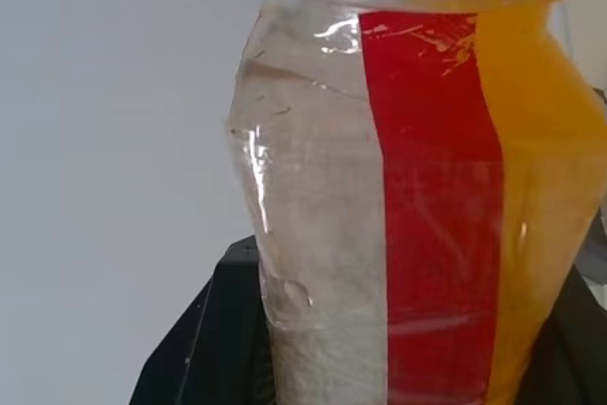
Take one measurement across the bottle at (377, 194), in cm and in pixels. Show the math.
Actual span: about 3.9 cm
Edge pixels: (245, 194), (602, 194)
Apparent span = 602 - 245 = 357 px
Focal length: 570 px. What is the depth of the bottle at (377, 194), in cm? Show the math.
Distance from the camera = focal length * actual span / apparent span = 570 * 3.9 / 357 = 6.2 cm
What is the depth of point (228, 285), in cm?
7.2
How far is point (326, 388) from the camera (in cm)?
7.1
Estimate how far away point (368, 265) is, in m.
0.061
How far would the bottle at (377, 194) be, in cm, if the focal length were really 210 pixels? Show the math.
Distance from the camera = focal length * actual span / apparent span = 210 * 3.9 / 357 = 2.3 cm
